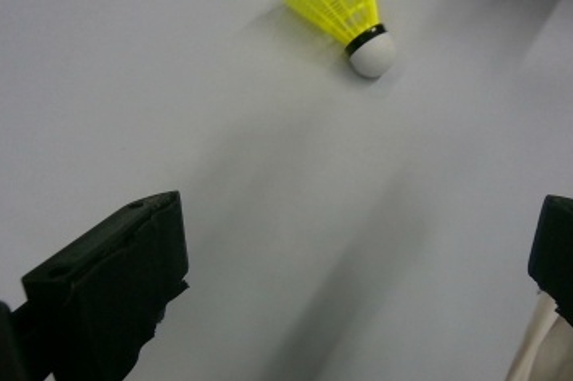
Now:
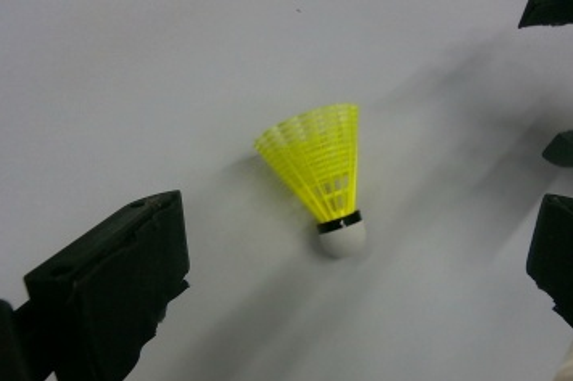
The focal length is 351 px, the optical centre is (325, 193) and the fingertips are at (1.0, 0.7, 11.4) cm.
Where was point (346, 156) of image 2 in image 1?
out of view
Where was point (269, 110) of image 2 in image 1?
out of view
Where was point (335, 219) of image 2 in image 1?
[361, 33]
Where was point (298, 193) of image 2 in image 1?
[321, 26]
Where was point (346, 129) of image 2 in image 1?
out of view
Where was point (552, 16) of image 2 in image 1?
out of view
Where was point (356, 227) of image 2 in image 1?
[382, 38]
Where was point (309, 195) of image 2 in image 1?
[328, 23]
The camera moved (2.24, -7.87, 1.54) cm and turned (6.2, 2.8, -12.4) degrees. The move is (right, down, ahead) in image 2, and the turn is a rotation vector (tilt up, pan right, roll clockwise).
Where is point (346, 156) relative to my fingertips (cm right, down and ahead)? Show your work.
Match in image 1: out of view, so can't triangulate
Depth by eye ≈ 19.1 cm
Right of the camera = (x - centre x) × depth / focal length = (346 - 325) × 19.1 / 351 = 1.1 cm
Down from the camera = (y - centre y) × depth / focal length = (156 - 193) × 19.1 / 351 = -2.0 cm
From the fingertips = (right, down, depth) - fingertips = (1.1, -2.0, 19.1) - (1.0, 0.7, 11.4) = (0.1, -2.7, 7.7) cm
Between the fingers? no
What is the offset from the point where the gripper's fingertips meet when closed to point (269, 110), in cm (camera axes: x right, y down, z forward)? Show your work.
Match in image 1: out of view, so can't triangulate
Depth by eye ≈ 24.4 cm
Right of the camera = (x - centre x) × depth / focal length = (269 - 325) × 24.4 / 351 = -3.9 cm
Down from the camera = (y - centre y) × depth / focal length = (110 - 193) × 24.4 / 351 = -5.8 cm
From the fingertips = (right, down, depth) - fingertips = (-3.9, -5.8, 24.4) - (1.0, 0.7, 11.4) = (-4.9, -6.5, 13.0) cm
Between the fingers? no
